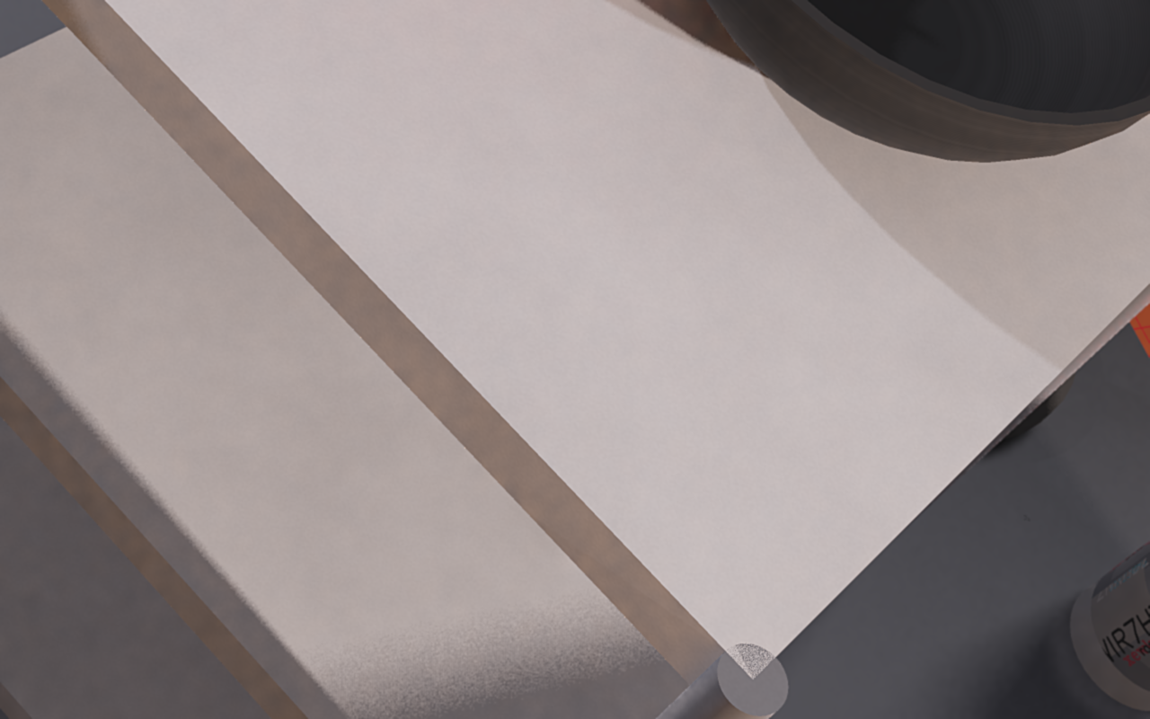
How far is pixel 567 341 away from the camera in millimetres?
364

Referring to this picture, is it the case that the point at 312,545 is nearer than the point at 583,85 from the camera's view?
No

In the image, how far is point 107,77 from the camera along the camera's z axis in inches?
21.35

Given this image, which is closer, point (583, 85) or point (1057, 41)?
point (583, 85)

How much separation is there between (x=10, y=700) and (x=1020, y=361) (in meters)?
0.344

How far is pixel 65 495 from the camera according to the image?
0.632 metres

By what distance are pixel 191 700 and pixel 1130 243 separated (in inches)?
13.00

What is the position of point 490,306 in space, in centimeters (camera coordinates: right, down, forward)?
(-1.6, -1.0, 36.2)

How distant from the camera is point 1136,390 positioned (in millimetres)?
858

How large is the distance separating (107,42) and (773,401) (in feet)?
0.479

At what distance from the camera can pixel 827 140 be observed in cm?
41.8

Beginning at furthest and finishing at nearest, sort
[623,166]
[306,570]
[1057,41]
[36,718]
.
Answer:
[36,718], [306,570], [1057,41], [623,166]

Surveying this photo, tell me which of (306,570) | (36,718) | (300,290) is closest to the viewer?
(306,570)

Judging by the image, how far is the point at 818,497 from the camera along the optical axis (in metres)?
0.366

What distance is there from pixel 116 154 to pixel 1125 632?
429 millimetres

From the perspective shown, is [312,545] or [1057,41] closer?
[1057,41]

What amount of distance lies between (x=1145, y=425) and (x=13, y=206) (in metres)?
0.527

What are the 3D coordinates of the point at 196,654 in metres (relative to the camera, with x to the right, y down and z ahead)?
(-0.121, 0.094, 0.619)

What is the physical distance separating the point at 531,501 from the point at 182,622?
297 mm

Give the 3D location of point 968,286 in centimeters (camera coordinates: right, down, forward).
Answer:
(8.3, -1.5, 41.0)

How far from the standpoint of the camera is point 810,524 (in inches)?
14.24

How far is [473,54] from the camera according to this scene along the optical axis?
394 millimetres

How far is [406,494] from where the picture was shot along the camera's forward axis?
0.506 m
